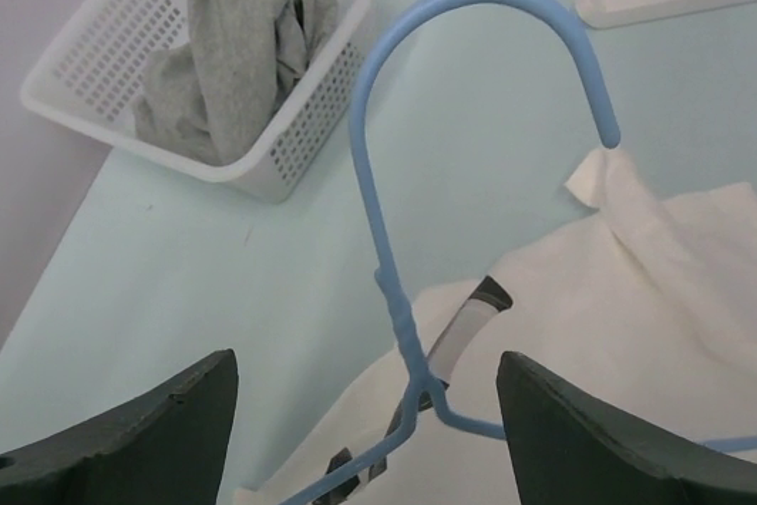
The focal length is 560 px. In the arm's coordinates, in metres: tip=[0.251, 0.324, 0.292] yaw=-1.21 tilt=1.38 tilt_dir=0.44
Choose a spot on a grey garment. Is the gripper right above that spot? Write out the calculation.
Grey garment: pixel (261, 10)
Spot straight below the gripper: (509, 496)
Error right in the image: about -0.122 m
Error up in the image: about 0.331 m
Image right, in the arm's axes = (cos(yaw), sin(yaw)) = (cos(-1.21), sin(-1.21)) = (0.353, -0.936)
Image up, in the arm's axes = (-sin(yaw), cos(yaw)) = (0.936, 0.353)
Move = error right * image right + error up * image up = -0.122 * (0.353, -0.936) + 0.331 * (0.936, 0.353) = (0.267, 0.231) m
New position = tip + move = (0.251, 0.324) + (0.267, 0.231) = (0.518, 0.555) m
Length of the move = sqrt(0.267^2 + 0.231^2) = 0.353 m
Lined up (within 0.02 m)? 0.353 >= 0.02, so no
